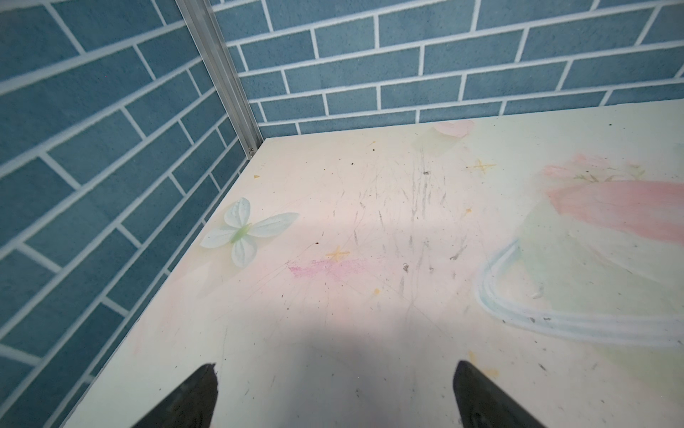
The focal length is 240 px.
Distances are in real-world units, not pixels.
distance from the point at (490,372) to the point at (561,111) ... 376 millimetres
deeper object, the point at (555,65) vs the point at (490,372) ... the point at (555,65)
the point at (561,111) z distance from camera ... 338 millimetres
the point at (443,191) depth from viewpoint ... 269 millimetres
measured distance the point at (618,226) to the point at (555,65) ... 234 millimetres
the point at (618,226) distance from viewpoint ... 203 millimetres
